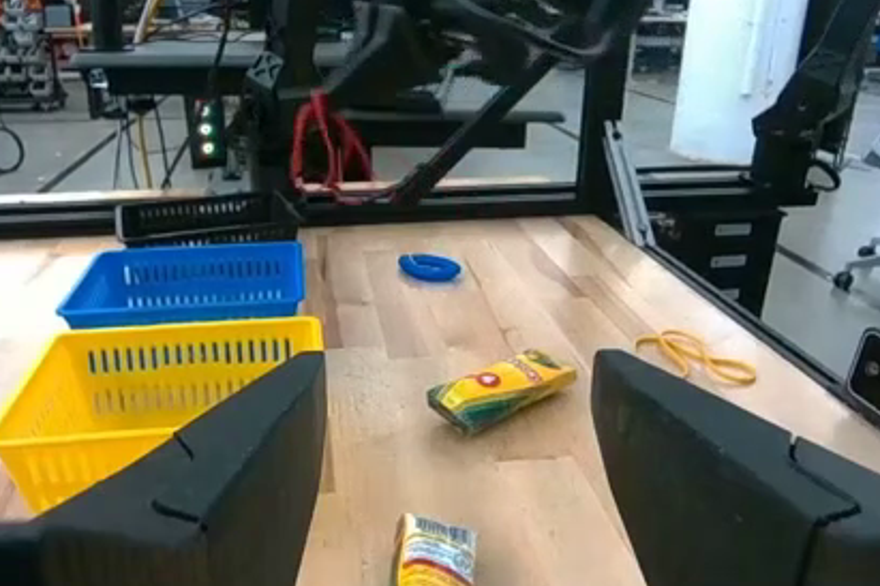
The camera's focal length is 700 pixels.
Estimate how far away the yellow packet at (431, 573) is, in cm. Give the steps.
Actual size ≈ 3.2 cm
Opposite edges: (392, 572), (471, 575)
Size in the image = sqrt((471 - 392)^2 + (575 - 572)^2) = 79 px
Depth = focal length * actual size / size in the image = 700 * 3.2 / 79 = 28.4 cm
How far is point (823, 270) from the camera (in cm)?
277.7
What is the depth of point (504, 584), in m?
0.296
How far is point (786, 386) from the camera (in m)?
0.447
